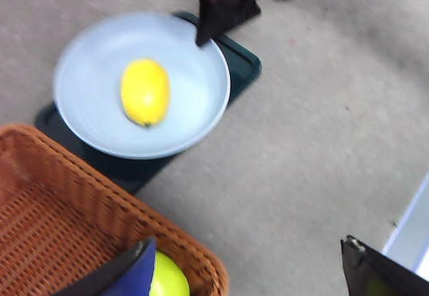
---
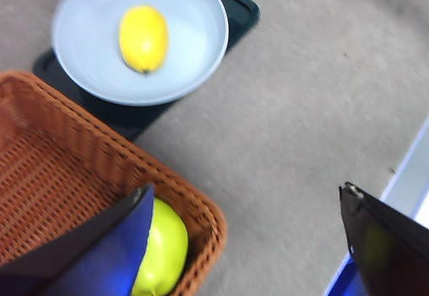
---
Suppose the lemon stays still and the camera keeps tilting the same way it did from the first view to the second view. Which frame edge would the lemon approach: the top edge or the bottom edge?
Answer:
the top edge
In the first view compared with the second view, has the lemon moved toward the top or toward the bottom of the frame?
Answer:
toward the bottom
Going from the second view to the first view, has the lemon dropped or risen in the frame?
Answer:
dropped
